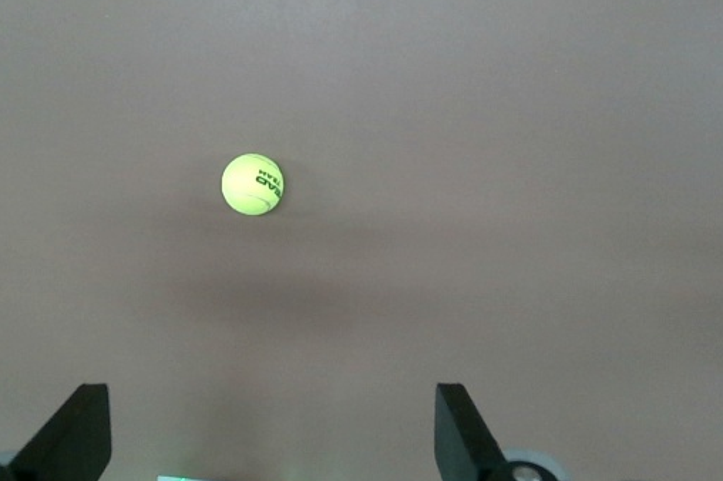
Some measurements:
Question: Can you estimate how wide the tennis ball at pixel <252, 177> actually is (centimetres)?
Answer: 6.2

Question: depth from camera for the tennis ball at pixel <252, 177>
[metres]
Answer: 0.566

